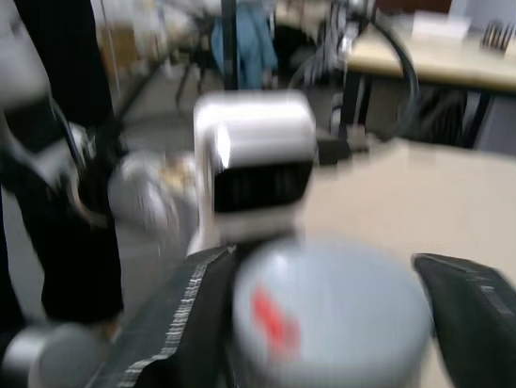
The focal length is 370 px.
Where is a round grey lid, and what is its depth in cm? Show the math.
Location: (333, 315)
Edges: (233, 310), (430, 323)
Span in pixels = √((430 - 233)² + (323 - 310)²) = 197 px
Physical span ≈ 4.5 cm
Depth = focal length · physical span / span in pixels = 370 · 4.5 / 197 = 8.5 cm
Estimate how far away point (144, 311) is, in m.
0.07
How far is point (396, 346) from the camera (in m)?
0.08
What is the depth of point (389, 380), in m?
0.07
